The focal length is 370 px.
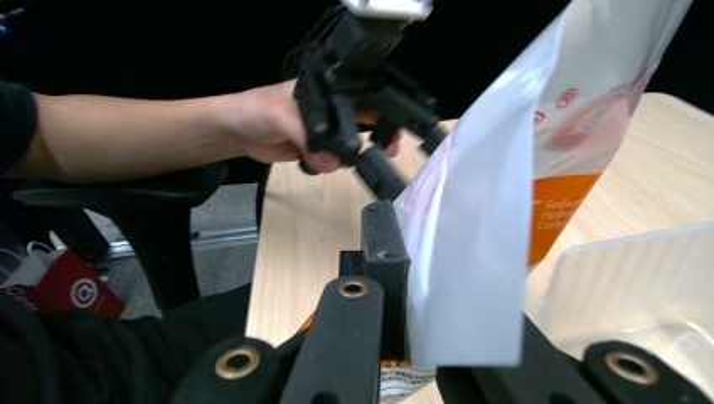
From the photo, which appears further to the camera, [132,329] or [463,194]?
[132,329]

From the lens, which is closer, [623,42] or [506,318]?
[506,318]

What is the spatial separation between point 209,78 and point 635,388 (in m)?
0.944

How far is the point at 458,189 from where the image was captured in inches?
2.74

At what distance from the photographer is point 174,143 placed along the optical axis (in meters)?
0.354

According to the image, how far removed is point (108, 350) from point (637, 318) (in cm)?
43.5

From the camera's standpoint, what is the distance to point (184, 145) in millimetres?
355

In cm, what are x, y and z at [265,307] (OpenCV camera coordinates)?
(-7.9, 9.2, 31.8)

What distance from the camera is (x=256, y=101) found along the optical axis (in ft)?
1.007

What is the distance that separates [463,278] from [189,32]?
909mm

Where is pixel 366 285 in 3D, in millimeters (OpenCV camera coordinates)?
(2, 16, 72)

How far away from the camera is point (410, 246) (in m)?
0.084

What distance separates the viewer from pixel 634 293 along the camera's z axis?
0.252 m

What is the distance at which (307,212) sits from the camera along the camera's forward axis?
412mm

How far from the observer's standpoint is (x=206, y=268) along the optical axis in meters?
1.253

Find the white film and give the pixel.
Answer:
(472, 253)

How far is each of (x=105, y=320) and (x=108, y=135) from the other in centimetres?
18.5

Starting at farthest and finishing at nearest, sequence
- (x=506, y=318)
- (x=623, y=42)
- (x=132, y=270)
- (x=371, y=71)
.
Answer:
(x=132, y=270) > (x=371, y=71) > (x=623, y=42) > (x=506, y=318)
